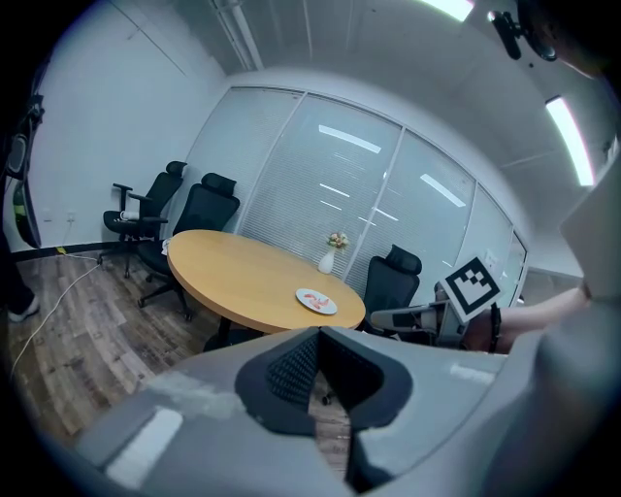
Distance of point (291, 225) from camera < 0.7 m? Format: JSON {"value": false}
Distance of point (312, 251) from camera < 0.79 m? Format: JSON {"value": false}
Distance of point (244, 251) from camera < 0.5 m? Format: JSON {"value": false}
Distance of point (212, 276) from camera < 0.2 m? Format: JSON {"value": false}
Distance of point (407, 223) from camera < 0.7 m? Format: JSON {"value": false}
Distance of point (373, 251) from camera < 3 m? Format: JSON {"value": true}
